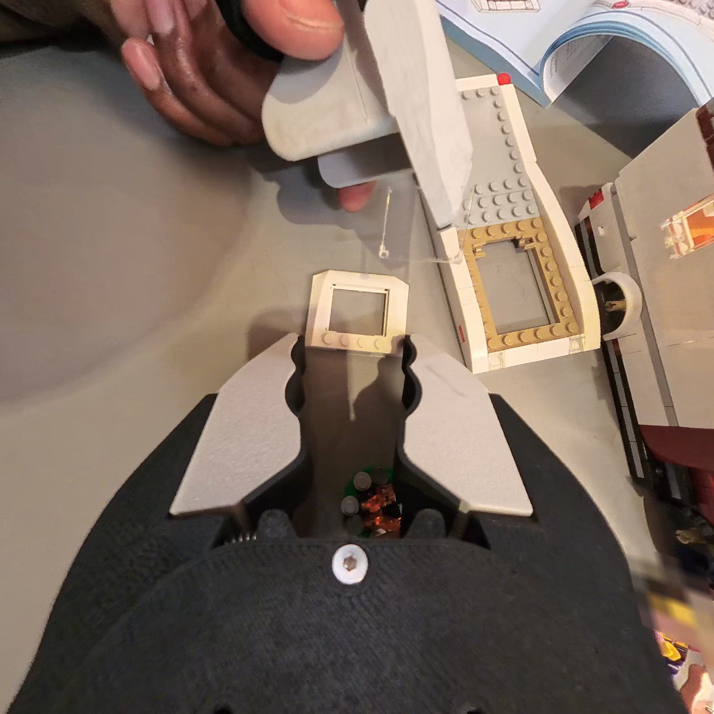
- the white roof panel at (517,231) ↔ the grey table at (116,270) distance: 205 mm
- the spot at pixel (504,160) distance from viewpoint: 160 mm
- camera range to the grey table at (116,270): 150 mm
- camera-to-white roof panel at (517,231) distance: 155 mm
- distance camera to the spot at pixel (521,128): 164 mm
- camera range to the spot at pixel (82,6): 129 mm
